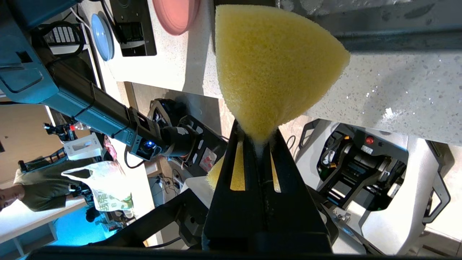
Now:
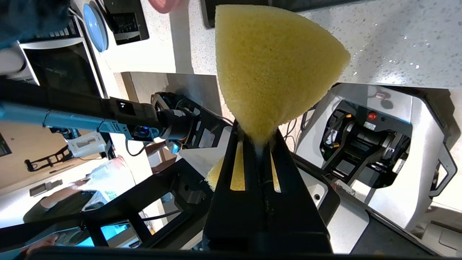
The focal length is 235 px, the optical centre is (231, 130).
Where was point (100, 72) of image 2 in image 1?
[103, 80]
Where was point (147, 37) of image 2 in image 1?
[154, 53]
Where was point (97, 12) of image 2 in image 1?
[105, 23]
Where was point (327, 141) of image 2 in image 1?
[325, 161]
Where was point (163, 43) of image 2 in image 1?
[170, 62]
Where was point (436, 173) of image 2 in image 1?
[430, 200]
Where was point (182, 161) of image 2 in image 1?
[188, 192]
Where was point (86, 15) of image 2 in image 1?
[93, 24]
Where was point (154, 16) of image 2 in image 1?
[163, 35]
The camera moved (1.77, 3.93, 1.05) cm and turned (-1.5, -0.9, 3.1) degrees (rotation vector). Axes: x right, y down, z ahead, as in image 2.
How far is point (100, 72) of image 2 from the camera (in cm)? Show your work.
Same point in image 1: (103, 80)
Lens distortion: small
Corrected for the turn = (103, 80) rotated by (1.5, 0.9, -3.1) degrees = (104, 81)
Shift in y = 81 - 72 = 9 px, too small to triangulate
Depth ≈ 126.5 cm
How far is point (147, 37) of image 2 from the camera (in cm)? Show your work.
Same point in image 1: (154, 53)
Lens distortion: small
Corrected for the turn = (154, 53) rotated by (1.5, 0.9, -3.1) degrees = (153, 51)
Shift in y = 51 - 37 = 14 px
Pixels from centre = 51 - 130 = -79 px
Depth = (focal length · move down - pixels from centre · move ahead) / shift = (235 · 3.93 - (-79) · 1.05) / 14 = (923.55 - (-82.95)) / 14 = 1006.5 / 14 = 71.9 cm
